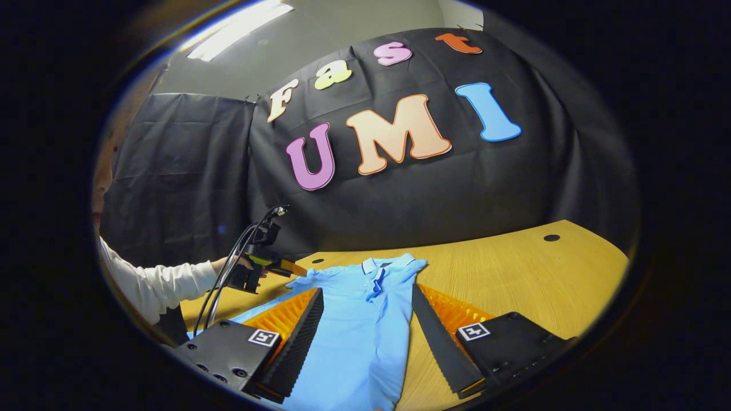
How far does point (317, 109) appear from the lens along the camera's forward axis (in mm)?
749

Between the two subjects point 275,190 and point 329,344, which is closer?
point 329,344

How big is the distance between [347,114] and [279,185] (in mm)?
531

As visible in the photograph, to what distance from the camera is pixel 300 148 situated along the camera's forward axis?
0.785m

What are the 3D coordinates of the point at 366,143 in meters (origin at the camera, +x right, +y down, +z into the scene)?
(0.008, -0.296, 0.669)

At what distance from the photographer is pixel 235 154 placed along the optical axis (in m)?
0.883

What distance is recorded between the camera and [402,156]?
2.039ft

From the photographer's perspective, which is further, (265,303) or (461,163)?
(461,163)

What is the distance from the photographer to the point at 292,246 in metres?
0.928

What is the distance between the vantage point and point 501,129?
0.448 meters

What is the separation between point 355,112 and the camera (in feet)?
2.229

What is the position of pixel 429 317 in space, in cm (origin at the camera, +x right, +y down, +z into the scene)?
(4.2, 7.8, 9.4)

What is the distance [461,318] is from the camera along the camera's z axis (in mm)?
80

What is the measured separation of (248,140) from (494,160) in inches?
53.55

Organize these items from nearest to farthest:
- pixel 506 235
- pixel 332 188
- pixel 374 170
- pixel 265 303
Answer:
pixel 265 303 → pixel 506 235 → pixel 374 170 → pixel 332 188

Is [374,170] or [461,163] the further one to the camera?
[374,170]

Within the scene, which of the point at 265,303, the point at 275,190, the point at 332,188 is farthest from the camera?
the point at 275,190

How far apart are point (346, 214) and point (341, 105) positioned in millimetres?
562

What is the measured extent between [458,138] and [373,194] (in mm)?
394

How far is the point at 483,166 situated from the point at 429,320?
60.0 centimetres

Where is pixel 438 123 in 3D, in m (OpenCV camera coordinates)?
(0.266, -0.357, 0.552)

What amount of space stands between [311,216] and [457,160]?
0.671m

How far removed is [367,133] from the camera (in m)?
0.664
